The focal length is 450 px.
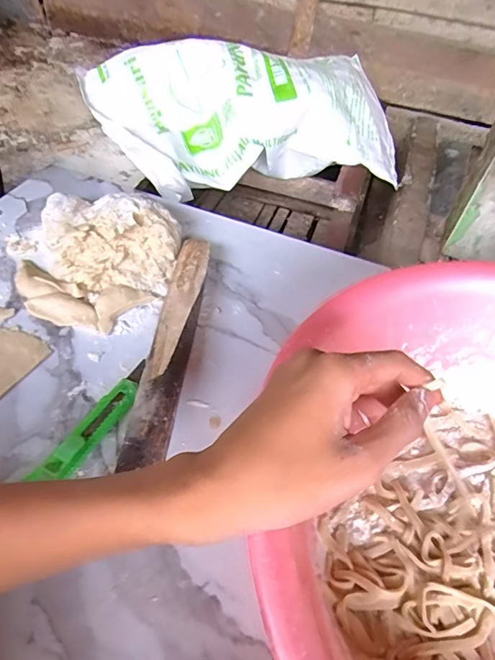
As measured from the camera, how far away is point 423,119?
52.54 inches

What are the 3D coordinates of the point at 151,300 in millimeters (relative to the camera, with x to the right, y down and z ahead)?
(-101, -31, 478)

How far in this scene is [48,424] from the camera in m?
0.380

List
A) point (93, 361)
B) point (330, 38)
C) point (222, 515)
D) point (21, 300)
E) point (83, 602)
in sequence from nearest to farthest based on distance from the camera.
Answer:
point (222, 515) → point (83, 602) → point (93, 361) → point (21, 300) → point (330, 38)

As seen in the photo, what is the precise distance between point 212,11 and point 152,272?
1.272 metres

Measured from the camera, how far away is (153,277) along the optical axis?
0.494 meters

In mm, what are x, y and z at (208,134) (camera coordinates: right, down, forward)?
(-85, -425, 989)

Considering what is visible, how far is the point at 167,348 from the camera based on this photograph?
1.320 ft

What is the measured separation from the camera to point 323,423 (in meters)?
0.217

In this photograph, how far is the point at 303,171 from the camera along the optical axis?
103.5 centimetres

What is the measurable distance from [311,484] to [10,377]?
31.1 cm

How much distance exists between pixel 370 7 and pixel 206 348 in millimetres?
1314

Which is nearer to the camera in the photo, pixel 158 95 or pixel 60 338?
pixel 60 338

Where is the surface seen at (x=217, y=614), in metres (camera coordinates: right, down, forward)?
(-0.020, 0.190, 0.303)

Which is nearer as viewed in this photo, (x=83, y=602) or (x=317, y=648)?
(x=317, y=648)

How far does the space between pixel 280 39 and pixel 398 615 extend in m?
1.593

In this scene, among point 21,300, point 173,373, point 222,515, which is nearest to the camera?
point 222,515

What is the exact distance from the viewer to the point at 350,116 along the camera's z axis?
97.4 centimetres

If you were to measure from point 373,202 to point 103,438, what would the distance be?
45.95 inches

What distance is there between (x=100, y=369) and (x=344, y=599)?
0.274 meters

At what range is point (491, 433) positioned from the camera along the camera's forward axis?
0.413 m

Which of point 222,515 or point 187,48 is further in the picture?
point 187,48

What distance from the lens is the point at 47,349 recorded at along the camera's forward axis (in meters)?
0.427
